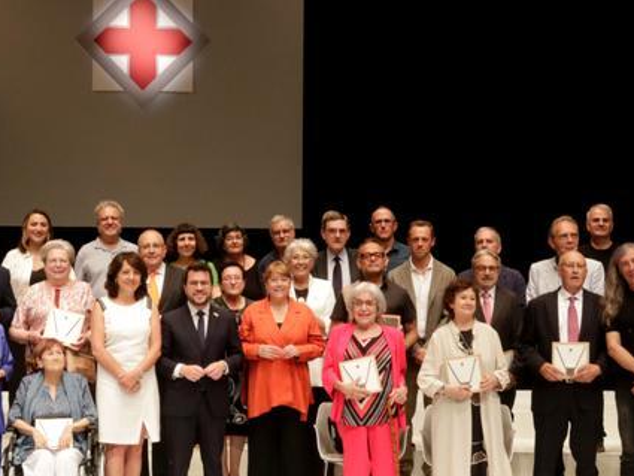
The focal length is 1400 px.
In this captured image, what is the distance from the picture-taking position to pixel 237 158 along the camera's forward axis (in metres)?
9.49

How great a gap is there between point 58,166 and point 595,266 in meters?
3.64

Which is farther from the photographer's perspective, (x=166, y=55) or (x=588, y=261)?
(x=166, y=55)

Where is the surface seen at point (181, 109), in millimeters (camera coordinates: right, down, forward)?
(-918, -868, 9474)

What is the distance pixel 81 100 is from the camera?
9.30 meters

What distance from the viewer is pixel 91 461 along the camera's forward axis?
6586 millimetres

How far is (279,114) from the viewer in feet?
31.3

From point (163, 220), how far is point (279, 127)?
101 centimetres

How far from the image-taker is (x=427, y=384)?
6.79 meters

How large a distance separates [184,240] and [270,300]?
2.52 ft

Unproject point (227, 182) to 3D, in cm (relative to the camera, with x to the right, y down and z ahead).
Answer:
(-61, -37, 949)

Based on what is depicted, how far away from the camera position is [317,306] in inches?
288

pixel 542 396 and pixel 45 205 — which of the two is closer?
pixel 542 396

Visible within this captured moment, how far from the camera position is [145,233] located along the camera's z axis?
7.32m

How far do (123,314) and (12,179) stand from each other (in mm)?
2681

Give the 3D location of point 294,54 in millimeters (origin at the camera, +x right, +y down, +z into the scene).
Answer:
(-153, -1241, 9541)

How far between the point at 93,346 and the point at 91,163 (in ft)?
8.89

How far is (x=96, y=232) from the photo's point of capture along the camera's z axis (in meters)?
9.82

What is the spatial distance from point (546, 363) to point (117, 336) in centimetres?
209

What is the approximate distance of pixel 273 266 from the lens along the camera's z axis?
23.0 feet
